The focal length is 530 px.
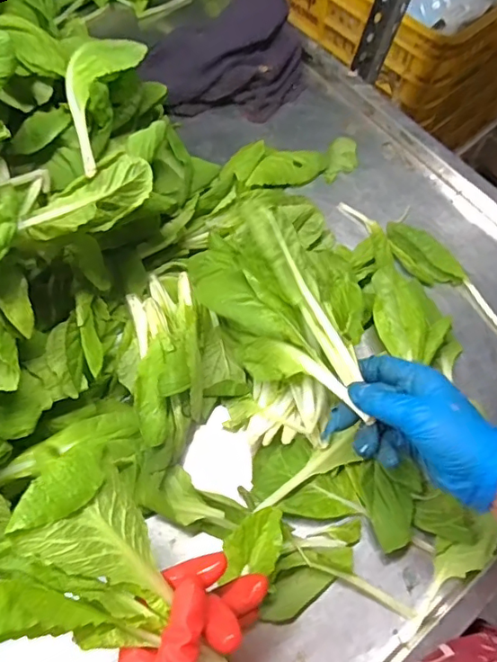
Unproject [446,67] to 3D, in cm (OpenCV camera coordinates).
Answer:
(29.0, -38.6, 78.5)

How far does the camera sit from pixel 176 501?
0.435 metres

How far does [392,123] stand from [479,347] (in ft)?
0.944

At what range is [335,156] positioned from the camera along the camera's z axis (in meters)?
0.618

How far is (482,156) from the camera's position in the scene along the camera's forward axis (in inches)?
62.05

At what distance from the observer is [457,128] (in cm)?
110.9

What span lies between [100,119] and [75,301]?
0.472 ft

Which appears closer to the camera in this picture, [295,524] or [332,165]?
[295,524]

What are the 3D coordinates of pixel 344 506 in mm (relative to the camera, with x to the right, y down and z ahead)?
(82, 150, 455)

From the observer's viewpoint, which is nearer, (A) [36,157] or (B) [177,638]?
(B) [177,638]

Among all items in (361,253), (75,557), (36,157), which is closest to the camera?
(75,557)

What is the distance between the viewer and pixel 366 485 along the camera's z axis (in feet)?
1.492

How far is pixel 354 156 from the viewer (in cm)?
61.2

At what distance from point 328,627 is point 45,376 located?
29.9 centimetres

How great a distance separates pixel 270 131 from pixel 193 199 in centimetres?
18.2

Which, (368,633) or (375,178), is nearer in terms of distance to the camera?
(368,633)

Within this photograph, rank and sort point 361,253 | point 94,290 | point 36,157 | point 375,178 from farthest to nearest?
point 375,178
point 361,253
point 94,290
point 36,157

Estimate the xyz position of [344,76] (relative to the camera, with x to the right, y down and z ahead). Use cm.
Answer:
(11.9, -31.6, 66.0)

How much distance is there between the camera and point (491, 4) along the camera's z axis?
82.4cm

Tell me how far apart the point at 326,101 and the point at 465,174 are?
0.654 feet

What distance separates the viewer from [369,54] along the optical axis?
0.645 meters

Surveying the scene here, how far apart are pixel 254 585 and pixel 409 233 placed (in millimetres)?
377

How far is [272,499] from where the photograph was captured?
1.443 ft
